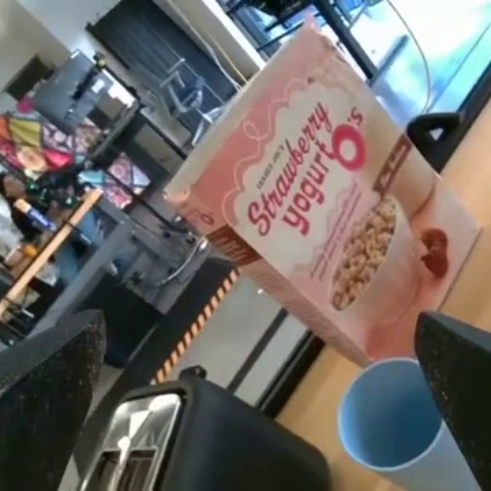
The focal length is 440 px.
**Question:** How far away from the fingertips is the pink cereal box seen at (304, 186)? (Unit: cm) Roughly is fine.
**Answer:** 27 centimetres

